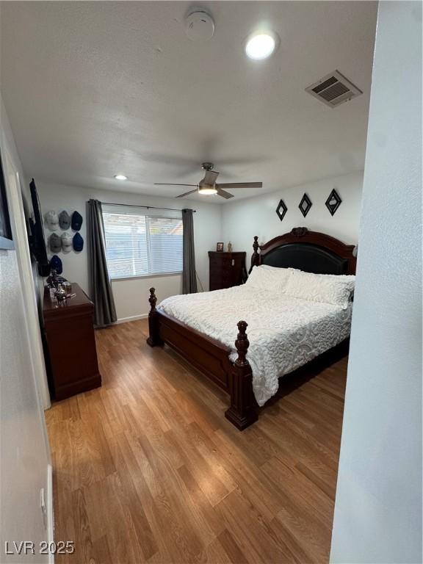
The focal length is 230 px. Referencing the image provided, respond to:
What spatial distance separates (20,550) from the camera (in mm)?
634

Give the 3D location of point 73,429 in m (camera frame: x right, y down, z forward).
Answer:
(-1.11, 1.19, 1.85)

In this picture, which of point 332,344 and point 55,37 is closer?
point 55,37

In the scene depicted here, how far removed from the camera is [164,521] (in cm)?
123

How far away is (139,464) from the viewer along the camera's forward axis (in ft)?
5.07

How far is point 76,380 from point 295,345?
7.08ft

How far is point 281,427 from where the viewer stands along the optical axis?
183 cm

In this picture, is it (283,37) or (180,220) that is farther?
(180,220)

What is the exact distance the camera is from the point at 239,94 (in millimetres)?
1419

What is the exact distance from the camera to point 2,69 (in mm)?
1175

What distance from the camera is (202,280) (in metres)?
5.31

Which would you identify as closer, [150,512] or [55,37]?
[55,37]

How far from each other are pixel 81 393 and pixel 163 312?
1211 millimetres

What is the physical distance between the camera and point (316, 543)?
1135 mm

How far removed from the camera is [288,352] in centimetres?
208

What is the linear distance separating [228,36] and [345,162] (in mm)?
2310

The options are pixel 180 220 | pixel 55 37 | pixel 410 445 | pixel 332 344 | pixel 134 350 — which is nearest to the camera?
pixel 410 445

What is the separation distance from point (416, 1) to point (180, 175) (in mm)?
2908

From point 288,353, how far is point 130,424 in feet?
4.83

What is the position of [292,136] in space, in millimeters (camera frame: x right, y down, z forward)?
(713, -1274, 2014)

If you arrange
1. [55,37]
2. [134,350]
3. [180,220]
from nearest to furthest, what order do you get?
[55,37] < [134,350] < [180,220]

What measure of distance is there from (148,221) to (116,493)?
3.96m

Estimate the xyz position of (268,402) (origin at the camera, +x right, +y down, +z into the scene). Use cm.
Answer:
(52, 110, 211)
